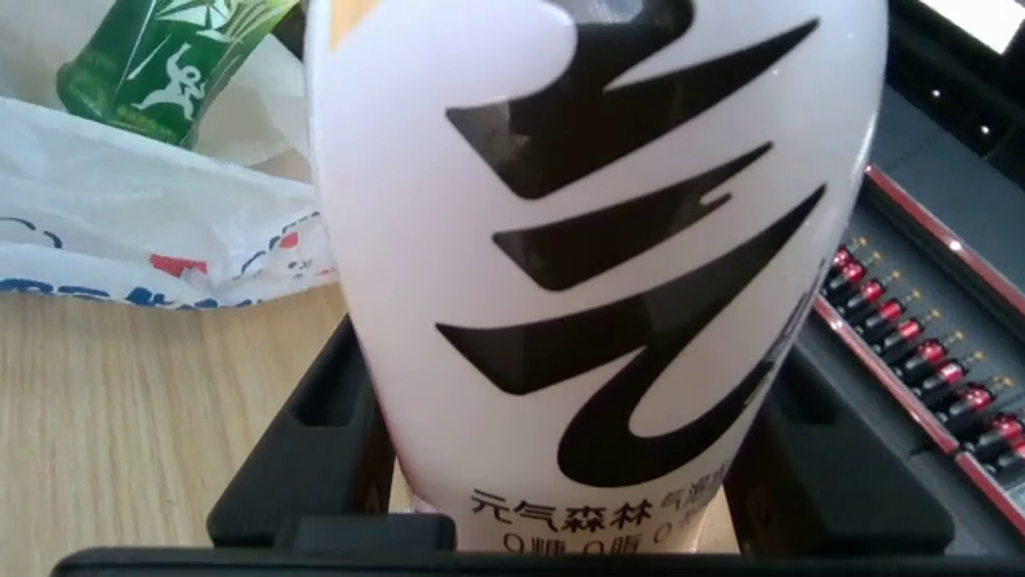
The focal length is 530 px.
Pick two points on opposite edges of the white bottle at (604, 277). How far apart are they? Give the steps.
Real span ≈ 5.8 cm
Opposite edges: (341, 277), (819, 277)
Span in pixels = 819 - 341 = 478 px
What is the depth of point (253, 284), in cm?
26.0
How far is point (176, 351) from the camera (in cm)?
24.9
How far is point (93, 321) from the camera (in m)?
0.228
